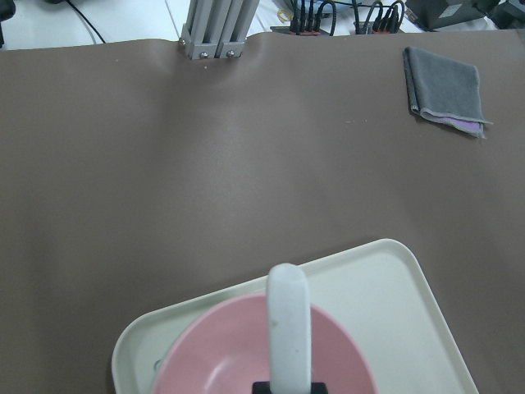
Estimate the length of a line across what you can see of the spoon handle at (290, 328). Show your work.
Actual span ~ 1.6 cm
Opposite edges: (268, 329), (311, 328)
Span in the image = sqrt((311 - 268)**2 + (329 - 328)**2) = 43 px
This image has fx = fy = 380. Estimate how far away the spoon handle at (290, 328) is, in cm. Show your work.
Depth = focal length * actual span / span in the image = 380 * 1.6 / 43 = 14.1 cm
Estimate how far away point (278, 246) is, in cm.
37.4
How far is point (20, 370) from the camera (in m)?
0.269
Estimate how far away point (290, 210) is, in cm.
39.5
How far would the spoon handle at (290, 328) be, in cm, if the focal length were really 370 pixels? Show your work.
Depth = focal length * actual span / span in the image = 370 * 1.6 / 43 = 13.8 cm
